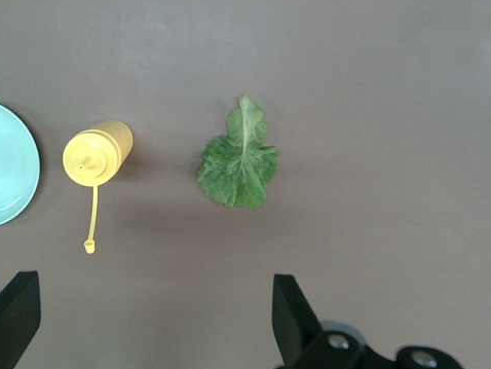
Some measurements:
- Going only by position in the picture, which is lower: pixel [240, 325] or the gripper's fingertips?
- pixel [240, 325]
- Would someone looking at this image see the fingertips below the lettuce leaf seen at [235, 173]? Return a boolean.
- true
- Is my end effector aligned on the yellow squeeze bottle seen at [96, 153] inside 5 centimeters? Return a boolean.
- false
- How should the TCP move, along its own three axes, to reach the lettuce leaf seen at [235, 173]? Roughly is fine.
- 9 centimeters right, 4 centimeters down and 43 centimeters forward
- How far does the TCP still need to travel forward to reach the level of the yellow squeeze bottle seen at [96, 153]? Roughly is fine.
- 28 centimeters
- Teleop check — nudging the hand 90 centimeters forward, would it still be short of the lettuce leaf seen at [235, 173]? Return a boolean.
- false
